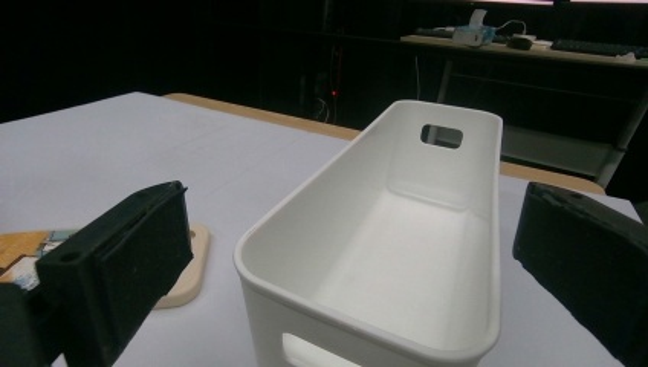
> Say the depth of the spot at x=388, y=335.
Approx. 10.1 centimetres.
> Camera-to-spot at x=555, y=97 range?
Approx. 147.0 centimetres.
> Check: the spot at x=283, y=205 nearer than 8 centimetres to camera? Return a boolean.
False
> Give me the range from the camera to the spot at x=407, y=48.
Approx. 109.3 centimetres.
